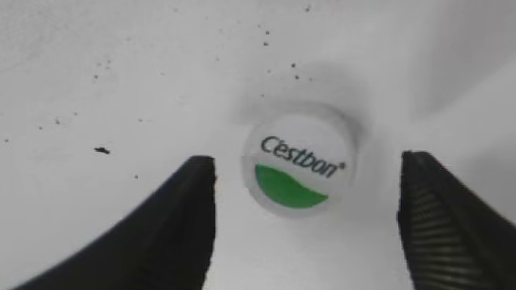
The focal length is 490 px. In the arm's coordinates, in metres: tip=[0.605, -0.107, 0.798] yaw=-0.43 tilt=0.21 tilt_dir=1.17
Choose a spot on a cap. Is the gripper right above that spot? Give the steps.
Cap: at (298, 158)
Going straight down, the gripper lands at: (309, 176)
Offset right in the image ≈ -0.003 m
Offset up in the image ≈ 0.004 m
Image right, in the arm's axes = (cos(yaw), sin(yaw)) = (cos(-0.43), sin(-0.43)) = (0.909, -0.417)
Image up, in the arm's axes = (-sin(yaw), cos(yaw)) = (0.417, 0.909)
Move = offset right × image right + offset up × image up = -0.003 × (0.909, -0.417) + 0.004 × (0.417, 0.909) = (-0.001, 0.005) m
New position = tip + move = (0.605, -0.107) + (-0.001, 0.005) = (0.604, -0.102) m
Length of the move = √((-0.001)² + 0.005²) = 0.005 m
Lined up (within 0.02 m)? 0.005 < 0.02, so yes
